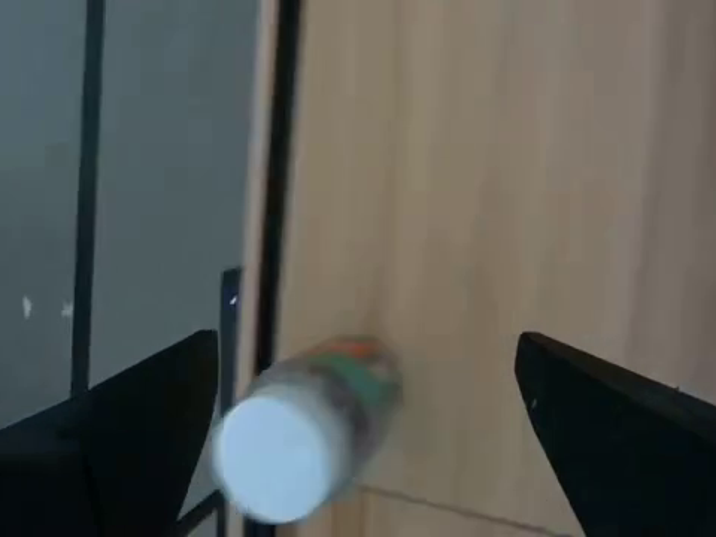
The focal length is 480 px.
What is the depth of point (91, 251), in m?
1.39
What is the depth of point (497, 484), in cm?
26.3
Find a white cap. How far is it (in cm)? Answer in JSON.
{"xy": [282, 439], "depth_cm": 17.4}
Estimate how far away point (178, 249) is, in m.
1.30
